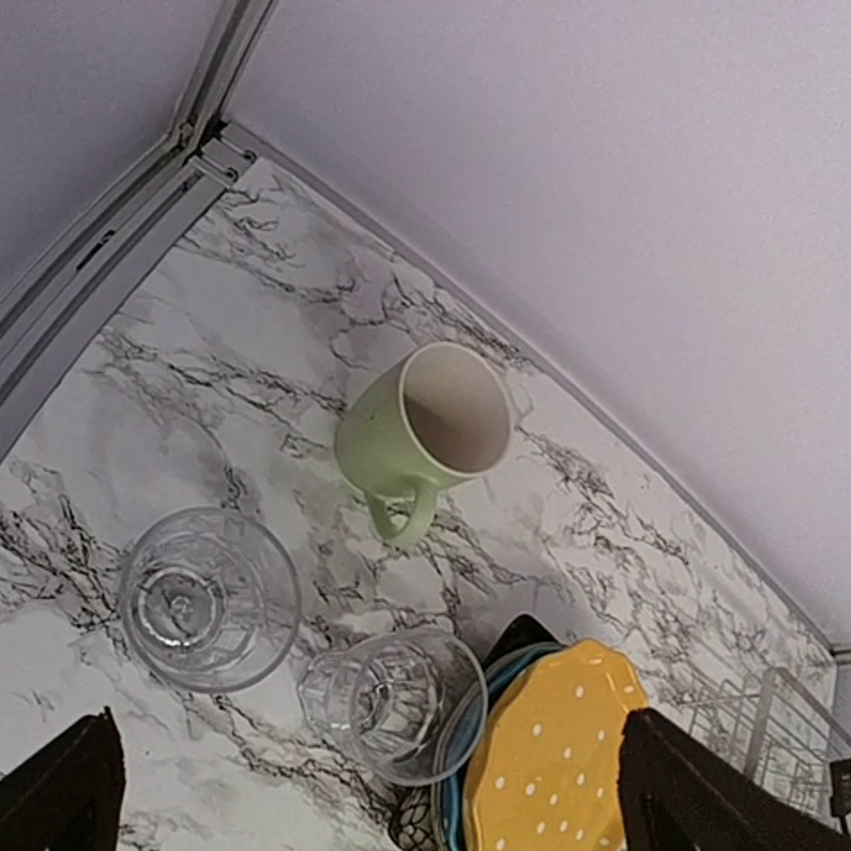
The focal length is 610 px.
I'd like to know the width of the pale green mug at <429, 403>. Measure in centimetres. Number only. 7.8
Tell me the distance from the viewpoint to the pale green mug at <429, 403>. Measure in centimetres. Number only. 38.4
